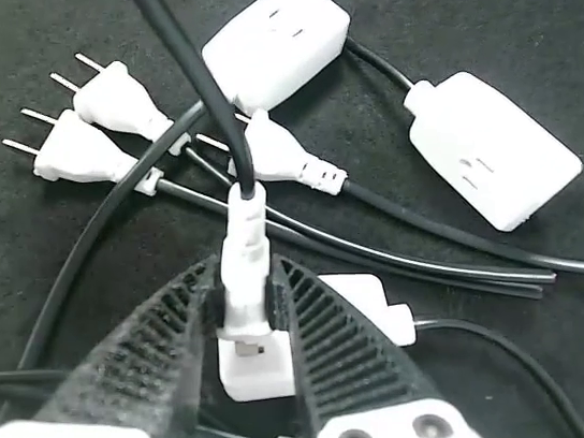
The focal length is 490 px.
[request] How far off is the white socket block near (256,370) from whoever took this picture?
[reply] The depth of the white socket block near (256,370) is 13.8 cm.
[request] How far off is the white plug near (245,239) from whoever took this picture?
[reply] The depth of the white plug near (245,239) is 11.5 cm.
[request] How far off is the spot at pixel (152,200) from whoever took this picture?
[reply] The depth of the spot at pixel (152,200) is 16.6 cm.
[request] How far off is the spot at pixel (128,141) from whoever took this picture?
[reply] The depth of the spot at pixel (128,141) is 17.2 cm.
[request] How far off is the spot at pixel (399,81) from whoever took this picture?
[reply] The depth of the spot at pixel (399,81) is 18.0 cm.
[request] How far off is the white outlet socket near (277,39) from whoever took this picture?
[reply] The depth of the white outlet socket near (277,39) is 16.8 cm.
